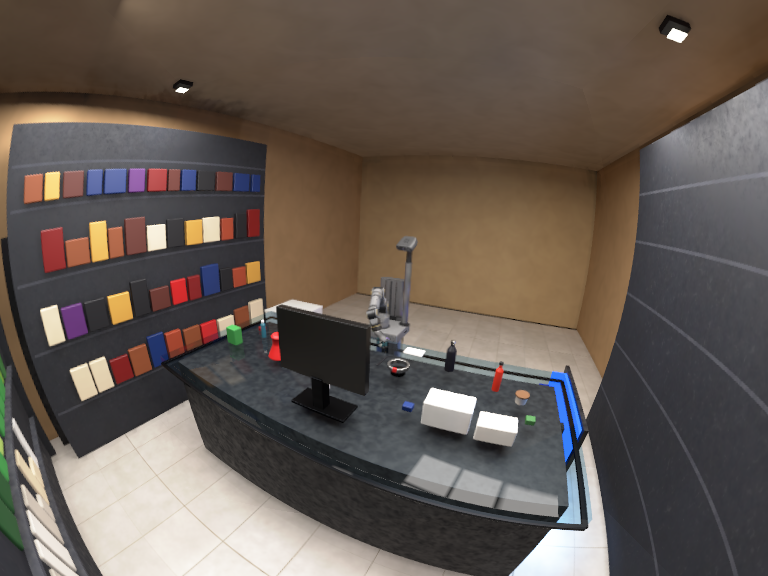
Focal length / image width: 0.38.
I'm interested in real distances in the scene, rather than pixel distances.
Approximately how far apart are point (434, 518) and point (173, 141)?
315.2 centimetres

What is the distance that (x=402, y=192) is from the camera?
18.415 ft

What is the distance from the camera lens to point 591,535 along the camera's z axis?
108.2cm

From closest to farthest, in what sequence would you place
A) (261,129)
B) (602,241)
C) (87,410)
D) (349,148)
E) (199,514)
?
1. (199,514)
2. (87,410)
3. (261,129)
4. (602,241)
5. (349,148)

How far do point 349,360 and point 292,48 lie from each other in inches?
80.28

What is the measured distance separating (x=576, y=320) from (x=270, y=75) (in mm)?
5908

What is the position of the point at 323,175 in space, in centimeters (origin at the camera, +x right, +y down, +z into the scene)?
(-103.0, -191.5, 468.7)

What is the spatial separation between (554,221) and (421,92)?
3.576 m

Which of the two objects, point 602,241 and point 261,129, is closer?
point 261,129

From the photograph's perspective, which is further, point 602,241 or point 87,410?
point 602,241

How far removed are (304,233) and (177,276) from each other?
2527mm

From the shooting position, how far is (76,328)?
1.283m

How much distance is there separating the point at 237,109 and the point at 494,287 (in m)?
5.009

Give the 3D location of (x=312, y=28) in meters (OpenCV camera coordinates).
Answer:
(-0.438, -1.589, 1.267)

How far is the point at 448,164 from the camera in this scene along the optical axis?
5.124 m

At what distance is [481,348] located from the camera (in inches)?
157.10

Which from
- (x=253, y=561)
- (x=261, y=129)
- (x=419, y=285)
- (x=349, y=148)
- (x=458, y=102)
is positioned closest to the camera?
(x=253, y=561)

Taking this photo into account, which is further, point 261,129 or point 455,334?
point 455,334

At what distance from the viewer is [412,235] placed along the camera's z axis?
5728 mm

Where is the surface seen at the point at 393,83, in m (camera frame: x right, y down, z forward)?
(0.083, -1.793, 2.147)

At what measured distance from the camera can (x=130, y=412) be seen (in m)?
1.731

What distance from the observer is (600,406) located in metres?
2.016

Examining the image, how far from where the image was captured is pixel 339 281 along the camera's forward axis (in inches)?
226.10
